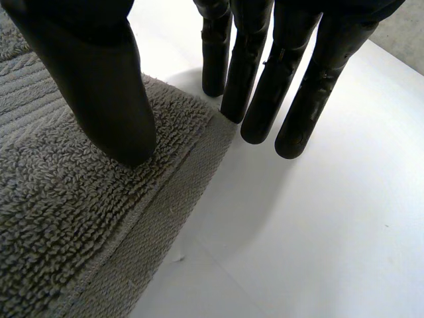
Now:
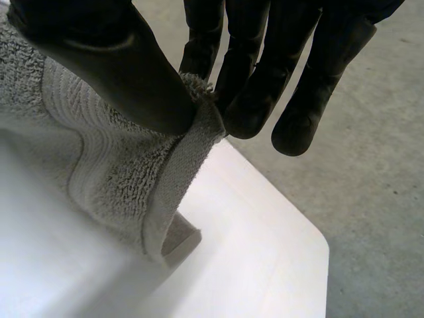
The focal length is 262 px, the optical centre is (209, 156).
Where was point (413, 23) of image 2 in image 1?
out of view
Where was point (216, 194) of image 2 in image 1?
[401, 107]
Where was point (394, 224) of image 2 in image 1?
out of view
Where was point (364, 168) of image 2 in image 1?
out of view
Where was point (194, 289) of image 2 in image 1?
out of view
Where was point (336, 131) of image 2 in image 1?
out of view
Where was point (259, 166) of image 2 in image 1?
out of view
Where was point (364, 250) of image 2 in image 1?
out of view
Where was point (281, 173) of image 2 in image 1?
out of view
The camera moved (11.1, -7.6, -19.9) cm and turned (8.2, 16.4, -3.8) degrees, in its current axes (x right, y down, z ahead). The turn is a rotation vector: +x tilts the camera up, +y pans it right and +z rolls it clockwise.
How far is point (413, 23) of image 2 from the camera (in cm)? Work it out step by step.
Match in image 1: out of view, so can't triangulate
Depth by eye: about 52.8 cm
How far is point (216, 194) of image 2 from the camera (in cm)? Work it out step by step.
Match in image 1: (401, 107)
Lens distortion: small
Without the rotation = (401, 107) rotated by (-8.2, -16.4, 3.8) degrees = (303, 158)
Parallax in x = 303 - 216 = 87 px
Pixels from centre = 303 - 209 = 94 px
Depth = (focal length * move right - pixels from centre * move ahead) / parallax = (262 * 11.1 - 94 * (-19.9)) / 87 = (2908.2 - (-1870.6)) / 87 = 4778.8 / 87 = 54.9 cm
